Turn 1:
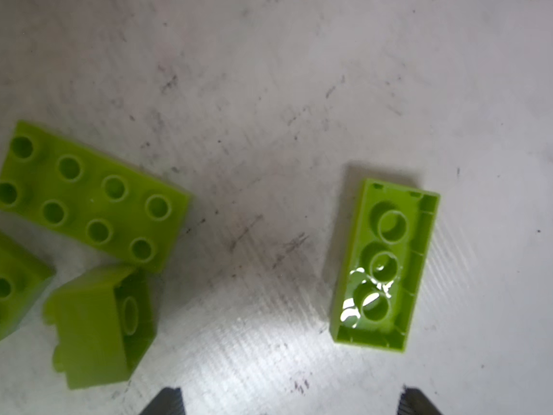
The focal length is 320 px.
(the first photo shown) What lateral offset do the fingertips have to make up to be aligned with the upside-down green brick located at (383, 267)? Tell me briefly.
Estimate: 3.8 cm to the right.
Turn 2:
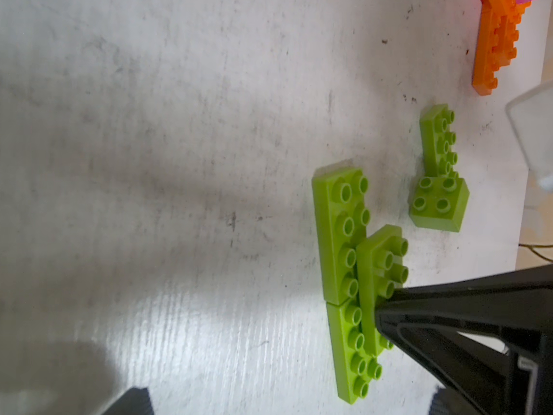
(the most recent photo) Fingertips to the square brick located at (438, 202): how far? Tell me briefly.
17.6 cm, roughly.
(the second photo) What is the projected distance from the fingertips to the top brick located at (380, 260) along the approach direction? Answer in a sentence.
The top brick located at (380, 260) is 7.8 cm ahead.
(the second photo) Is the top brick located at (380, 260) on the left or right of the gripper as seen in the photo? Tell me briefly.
Going by the photo, right.
